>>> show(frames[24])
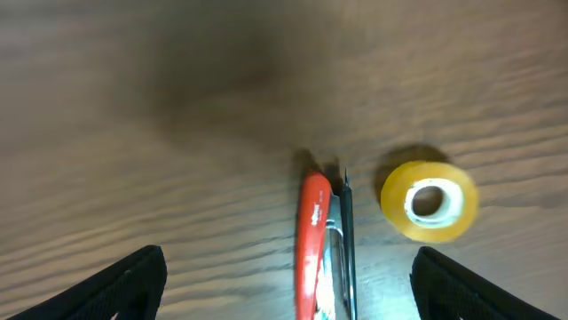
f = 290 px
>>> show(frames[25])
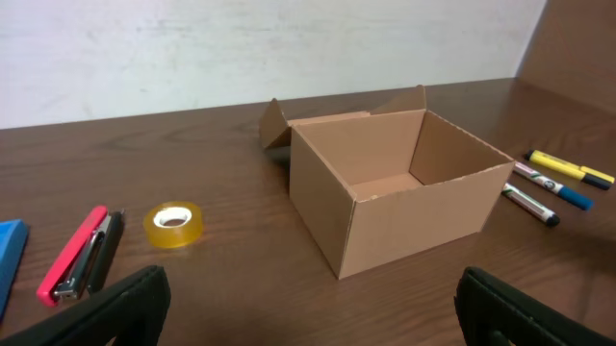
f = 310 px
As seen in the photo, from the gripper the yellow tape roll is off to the left.
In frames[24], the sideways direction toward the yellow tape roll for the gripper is right.
